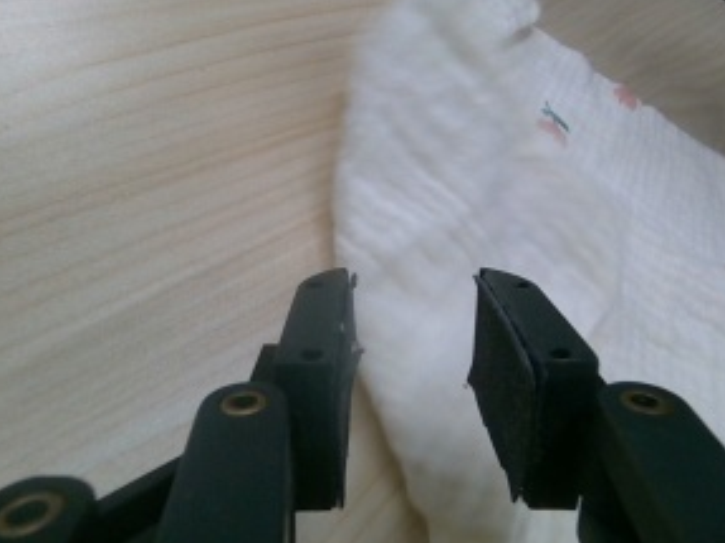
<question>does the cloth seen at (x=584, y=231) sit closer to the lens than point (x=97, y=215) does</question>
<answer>No</answer>
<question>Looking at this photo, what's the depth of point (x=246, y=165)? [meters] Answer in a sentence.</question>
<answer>The estimated depth of point (x=246, y=165) from the camera is 0.167 m.</answer>
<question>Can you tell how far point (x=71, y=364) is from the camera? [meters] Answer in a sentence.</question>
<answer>The estimated depth of point (x=71, y=364) from the camera is 0.119 m.</answer>
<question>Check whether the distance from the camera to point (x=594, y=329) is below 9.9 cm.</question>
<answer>No</answer>
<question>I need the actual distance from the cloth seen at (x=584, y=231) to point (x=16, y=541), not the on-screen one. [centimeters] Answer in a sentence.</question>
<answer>The estimated distance from point (x=16, y=541) to the cloth seen at (x=584, y=231) is 19.9 cm.</answer>
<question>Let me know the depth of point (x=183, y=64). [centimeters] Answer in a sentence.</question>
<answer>The range from the camera to point (x=183, y=64) is 18.1 cm.</answer>
